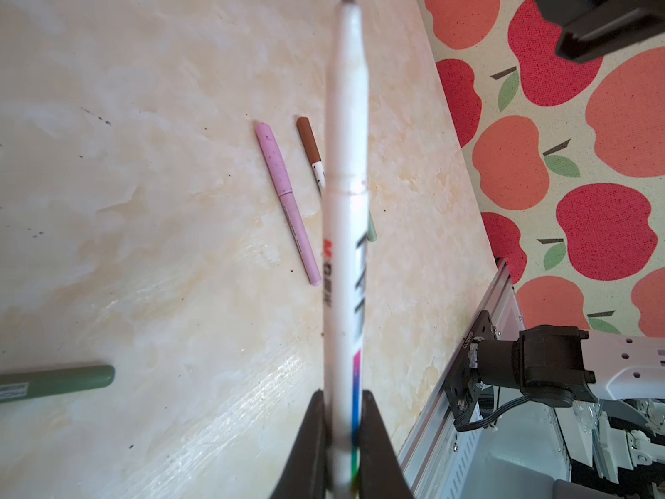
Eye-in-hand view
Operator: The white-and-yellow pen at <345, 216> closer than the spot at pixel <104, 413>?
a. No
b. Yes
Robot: b
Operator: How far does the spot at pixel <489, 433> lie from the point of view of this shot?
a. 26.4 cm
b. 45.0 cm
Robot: b
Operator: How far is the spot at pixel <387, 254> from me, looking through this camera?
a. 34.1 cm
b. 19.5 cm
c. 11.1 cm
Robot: a
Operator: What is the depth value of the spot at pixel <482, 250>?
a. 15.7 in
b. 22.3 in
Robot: b
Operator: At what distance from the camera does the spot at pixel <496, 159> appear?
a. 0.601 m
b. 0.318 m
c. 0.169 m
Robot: a
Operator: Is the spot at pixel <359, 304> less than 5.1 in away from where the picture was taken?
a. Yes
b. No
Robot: a
